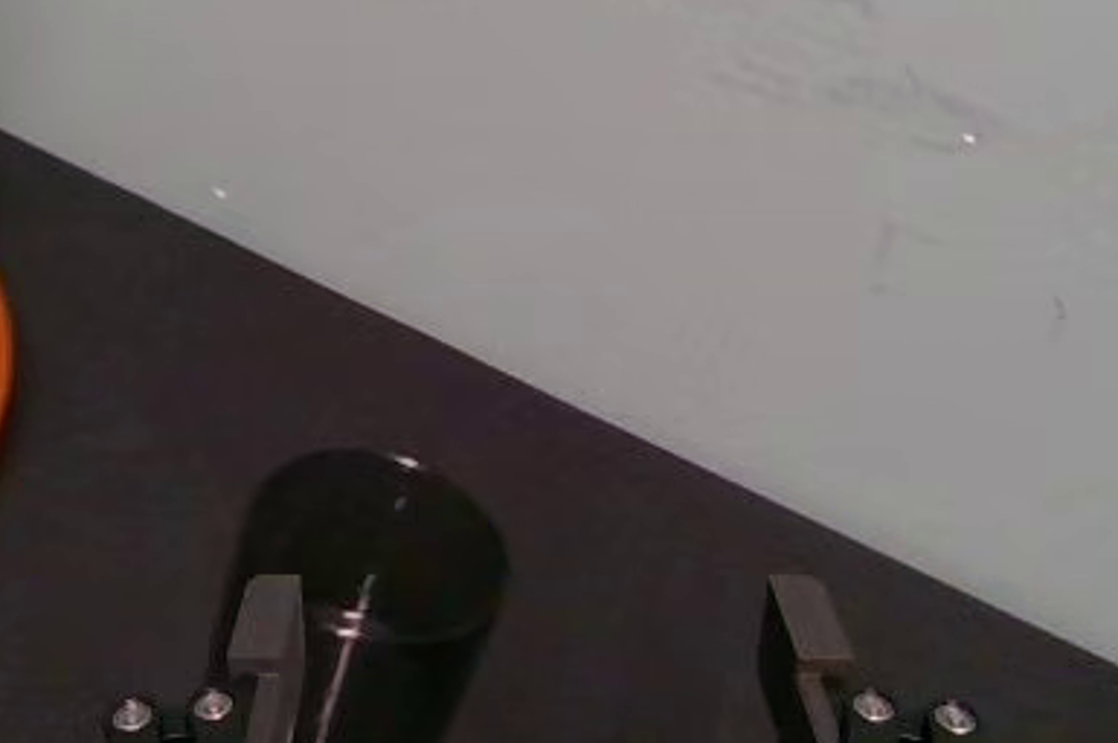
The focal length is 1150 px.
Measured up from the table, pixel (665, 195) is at 95 mm.
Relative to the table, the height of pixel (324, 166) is 46 mm.
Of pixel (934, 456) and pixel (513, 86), pixel (513, 86) is higher.
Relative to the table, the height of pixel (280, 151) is 45 mm.
